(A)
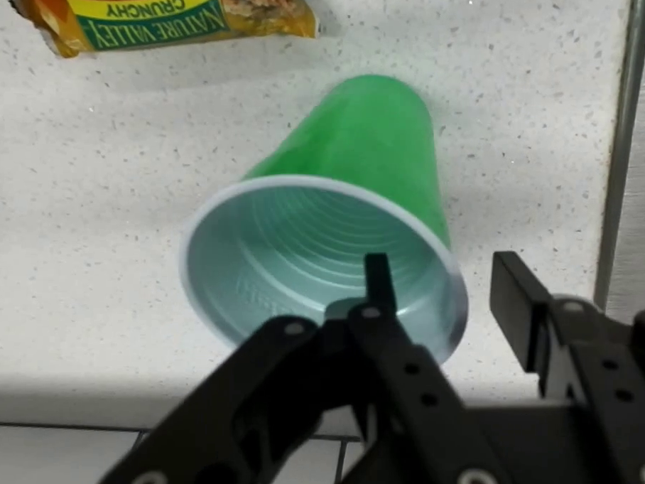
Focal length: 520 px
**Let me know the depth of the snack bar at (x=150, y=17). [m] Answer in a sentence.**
The camera is separated from the snack bar at (x=150, y=17) by 0.210 m.

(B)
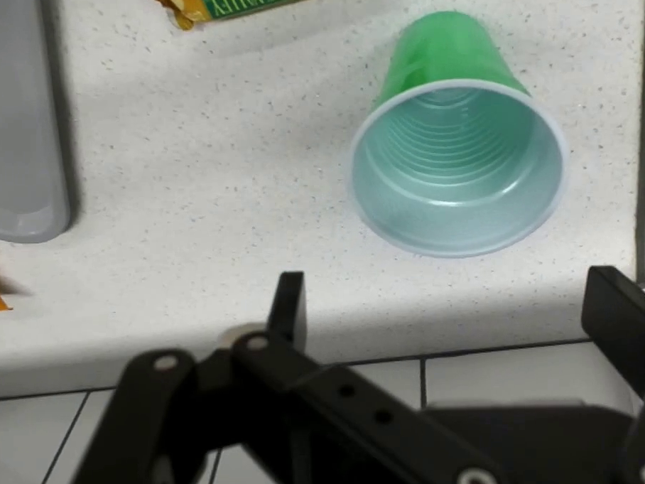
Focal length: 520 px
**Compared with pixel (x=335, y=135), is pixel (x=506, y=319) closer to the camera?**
Nope.

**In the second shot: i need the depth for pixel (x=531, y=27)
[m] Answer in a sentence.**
The distance between the camera and pixel (x=531, y=27) comes out to 0.281 m.

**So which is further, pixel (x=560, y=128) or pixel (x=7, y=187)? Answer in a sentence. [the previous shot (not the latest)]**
Of pixel (x=560, y=128) and pixel (x=7, y=187), the one with the larger depth is pixel (x=7, y=187).

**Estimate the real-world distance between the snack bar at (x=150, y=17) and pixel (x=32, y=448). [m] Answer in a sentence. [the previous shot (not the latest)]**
From the snack bar at (x=150, y=17) to pixel (x=32, y=448) it is 0.493 m.

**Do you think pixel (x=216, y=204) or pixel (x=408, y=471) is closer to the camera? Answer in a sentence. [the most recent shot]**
Comparing how far pixel (x=216, y=204) and pixel (x=408, y=471) are from the camera, the nearer is pixel (x=408, y=471).

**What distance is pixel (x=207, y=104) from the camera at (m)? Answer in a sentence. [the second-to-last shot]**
The depth at pixel (x=207, y=104) is 0.263 m.

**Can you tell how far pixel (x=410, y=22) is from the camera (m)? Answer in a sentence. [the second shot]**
The camera sees pixel (x=410, y=22) at a depth of 0.288 m.

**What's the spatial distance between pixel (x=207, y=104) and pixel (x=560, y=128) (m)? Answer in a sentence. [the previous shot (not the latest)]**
Pixel (x=560, y=128) lies at a distance from pixel (x=207, y=104) of about 0.172 m.

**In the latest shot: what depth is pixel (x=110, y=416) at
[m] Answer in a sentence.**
The distance between the camera and pixel (x=110, y=416) comes out to 0.092 m.

